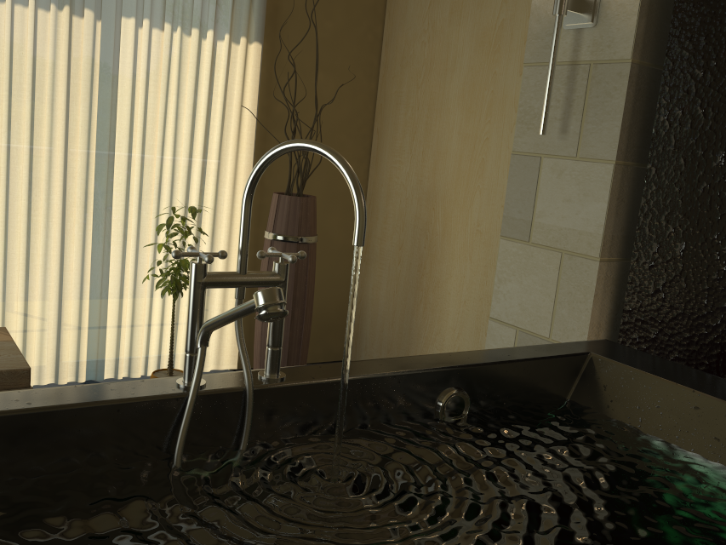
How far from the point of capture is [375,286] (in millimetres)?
4038

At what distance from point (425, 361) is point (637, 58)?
1.28 m

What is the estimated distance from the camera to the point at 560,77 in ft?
8.34

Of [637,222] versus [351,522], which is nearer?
[351,522]

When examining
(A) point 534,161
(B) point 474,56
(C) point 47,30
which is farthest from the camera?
(B) point 474,56

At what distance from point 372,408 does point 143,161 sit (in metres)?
2.21

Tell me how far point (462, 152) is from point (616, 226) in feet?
3.79

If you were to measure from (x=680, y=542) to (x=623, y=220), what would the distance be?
1407 mm

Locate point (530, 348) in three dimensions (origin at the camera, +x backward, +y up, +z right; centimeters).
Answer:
(-189, -19, 42)

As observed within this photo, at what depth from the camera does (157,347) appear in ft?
11.8

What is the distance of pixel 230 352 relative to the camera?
380cm

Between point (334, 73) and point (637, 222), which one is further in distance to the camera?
point (334, 73)

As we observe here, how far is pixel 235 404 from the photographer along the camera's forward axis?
1381 mm

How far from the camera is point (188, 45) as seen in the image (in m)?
3.37

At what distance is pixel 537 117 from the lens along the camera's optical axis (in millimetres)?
2631

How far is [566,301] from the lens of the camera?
2529 mm

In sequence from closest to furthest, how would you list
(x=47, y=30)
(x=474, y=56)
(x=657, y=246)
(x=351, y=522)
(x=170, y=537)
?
(x=170, y=537), (x=351, y=522), (x=657, y=246), (x=47, y=30), (x=474, y=56)

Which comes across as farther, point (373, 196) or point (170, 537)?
point (373, 196)

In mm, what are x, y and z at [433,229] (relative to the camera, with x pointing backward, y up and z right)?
(-3626, 206, 339)

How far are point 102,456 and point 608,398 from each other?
45.9 inches

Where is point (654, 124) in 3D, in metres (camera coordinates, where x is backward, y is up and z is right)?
(-2.26, 0.44, 0.87)

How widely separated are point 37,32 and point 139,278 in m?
1.11

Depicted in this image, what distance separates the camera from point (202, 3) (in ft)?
11.1
